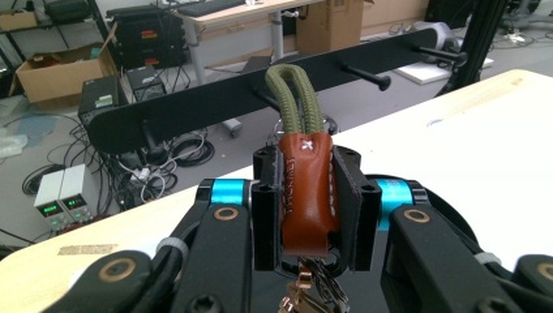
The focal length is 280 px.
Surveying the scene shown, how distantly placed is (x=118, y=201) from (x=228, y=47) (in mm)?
1091

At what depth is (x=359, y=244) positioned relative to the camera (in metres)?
0.079

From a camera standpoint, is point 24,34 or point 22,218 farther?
point 24,34

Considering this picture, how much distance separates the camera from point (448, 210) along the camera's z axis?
0.944 ft

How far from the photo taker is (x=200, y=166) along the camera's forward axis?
147.4 centimetres

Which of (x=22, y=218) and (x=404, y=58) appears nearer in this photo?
(x=404, y=58)

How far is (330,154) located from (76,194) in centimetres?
139.6

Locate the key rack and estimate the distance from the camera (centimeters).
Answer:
[261,98], 17.7 centimeters

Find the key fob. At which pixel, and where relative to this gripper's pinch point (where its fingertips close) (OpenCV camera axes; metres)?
[307,192], offset (0.000, 0.004, -0.023)

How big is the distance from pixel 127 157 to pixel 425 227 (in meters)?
1.526

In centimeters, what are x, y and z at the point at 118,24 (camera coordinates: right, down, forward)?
(-125.0, -104.4, 221.2)

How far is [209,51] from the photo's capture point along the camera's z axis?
66.96 inches

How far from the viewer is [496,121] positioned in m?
0.453

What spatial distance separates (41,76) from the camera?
187.2 cm

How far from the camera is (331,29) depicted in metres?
2.108

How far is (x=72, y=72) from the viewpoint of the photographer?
6.274 ft

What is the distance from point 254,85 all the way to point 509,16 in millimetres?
3933

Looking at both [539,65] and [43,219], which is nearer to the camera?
[43,219]

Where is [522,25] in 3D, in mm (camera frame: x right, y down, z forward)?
(2566, -1372, 2942)
